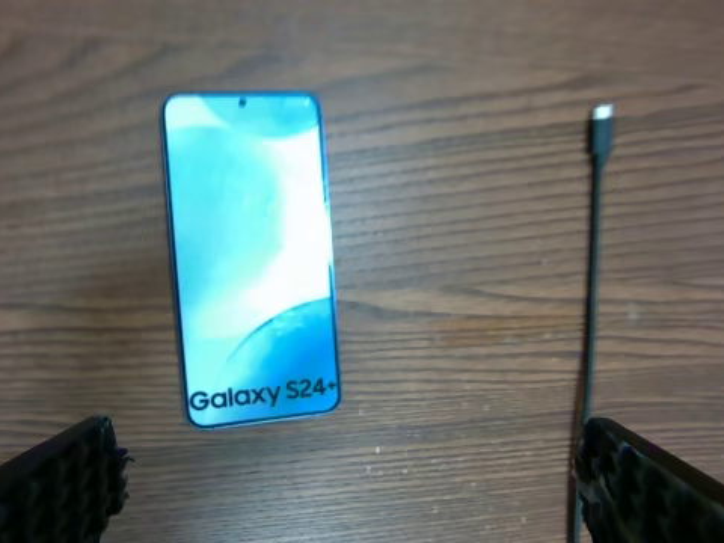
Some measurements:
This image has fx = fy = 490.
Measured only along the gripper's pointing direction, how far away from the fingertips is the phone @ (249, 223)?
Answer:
0.150 m
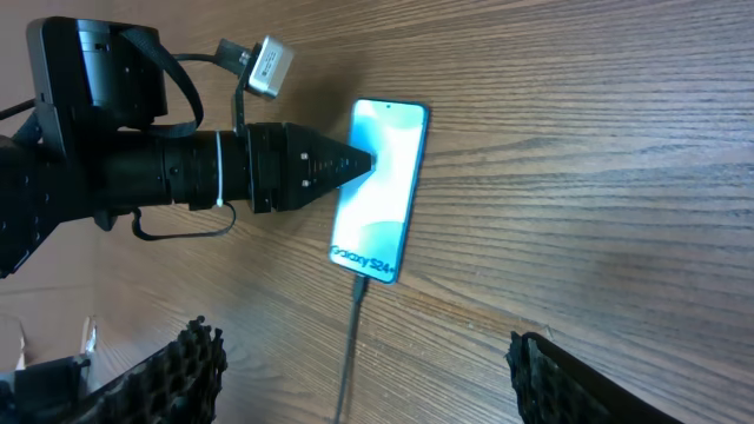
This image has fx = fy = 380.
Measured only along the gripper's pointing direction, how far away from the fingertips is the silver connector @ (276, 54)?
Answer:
0.232 m
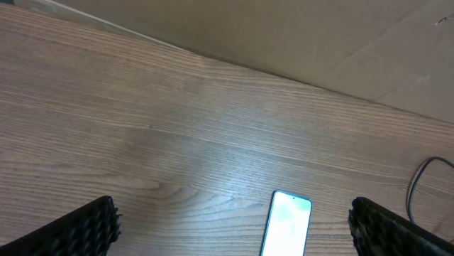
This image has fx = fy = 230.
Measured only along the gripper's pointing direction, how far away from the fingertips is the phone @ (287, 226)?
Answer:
0.218 m
